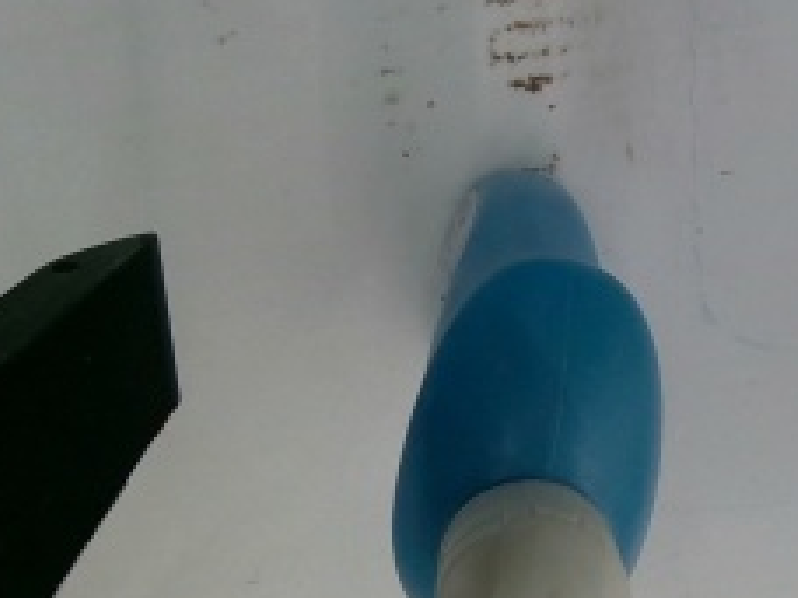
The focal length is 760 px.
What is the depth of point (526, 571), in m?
0.121
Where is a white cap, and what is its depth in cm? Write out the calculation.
Location: (533, 578)
Edge pixels: (442, 557), (617, 557)
Apparent span = 617 - 442 = 175 px
Actual span ~ 3.0 cm
Distance = focal length * actual span / apparent span = 760 * 3.0 / 175 = 13.0 cm
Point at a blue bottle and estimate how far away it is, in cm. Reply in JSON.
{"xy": [526, 473], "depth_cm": 13.6}
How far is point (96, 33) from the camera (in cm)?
28.7
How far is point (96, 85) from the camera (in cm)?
29.1
